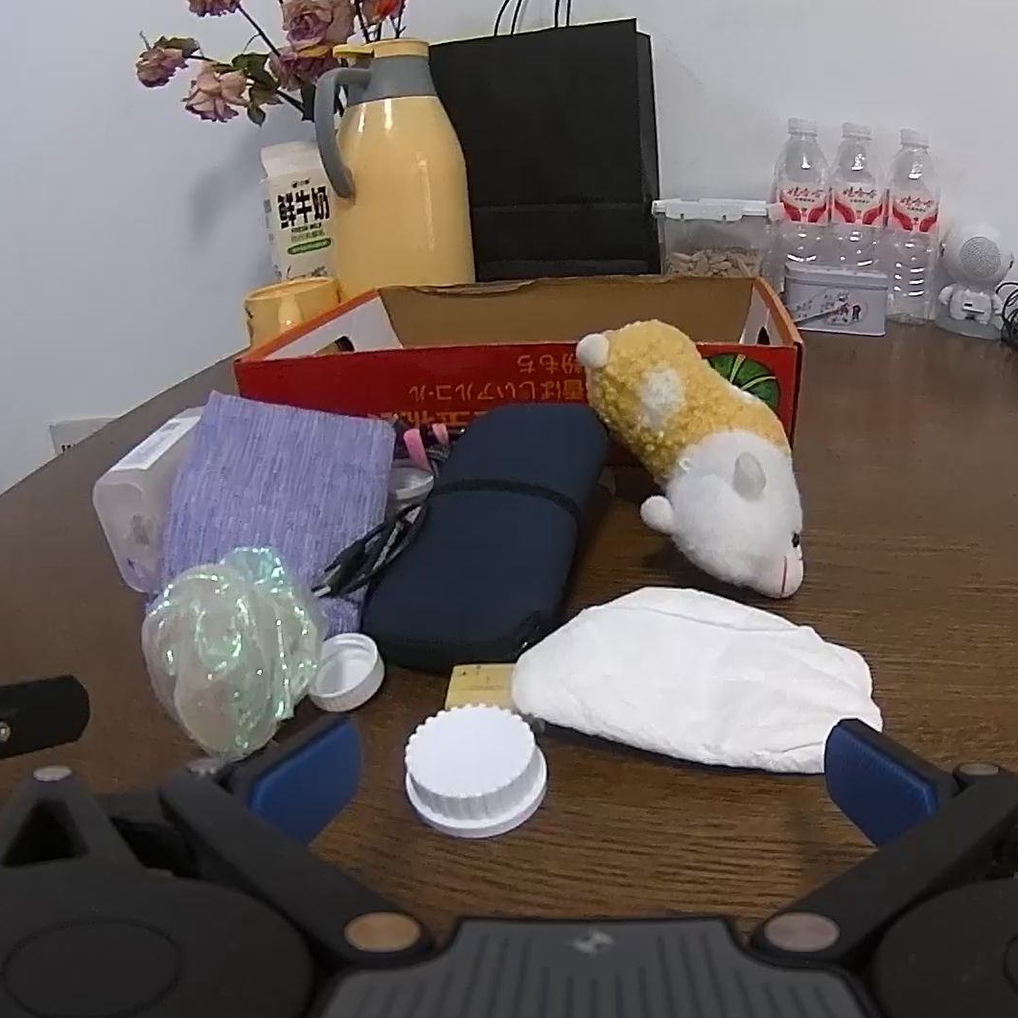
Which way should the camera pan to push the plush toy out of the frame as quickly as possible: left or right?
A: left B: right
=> A
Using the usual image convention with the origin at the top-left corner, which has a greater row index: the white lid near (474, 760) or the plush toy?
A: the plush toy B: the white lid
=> B
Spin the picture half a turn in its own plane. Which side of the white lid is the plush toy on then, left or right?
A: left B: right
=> A
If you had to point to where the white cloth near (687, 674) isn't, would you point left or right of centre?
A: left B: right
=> A
